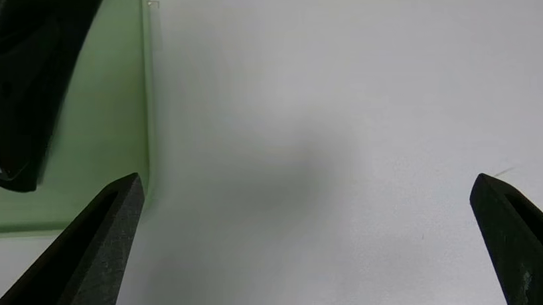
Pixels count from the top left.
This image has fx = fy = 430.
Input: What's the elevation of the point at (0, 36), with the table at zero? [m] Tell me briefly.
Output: Relative to the table, the height of the point at (0, 36) is 0.052 metres.
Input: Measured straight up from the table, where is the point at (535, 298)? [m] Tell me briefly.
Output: Measured up from the table, the point at (535, 298) is at 0.167 metres.
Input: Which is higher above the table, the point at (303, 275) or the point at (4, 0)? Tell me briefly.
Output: The one that's higher is the point at (4, 0).
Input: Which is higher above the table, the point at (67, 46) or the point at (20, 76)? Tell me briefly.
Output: The one that's higher is the point at (20, 76).
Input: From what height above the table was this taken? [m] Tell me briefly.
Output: The lens's height over the table is 0.255 metres.
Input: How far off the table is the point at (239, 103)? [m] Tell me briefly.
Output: The point at (239, 103) is 0.000 metres above the table.
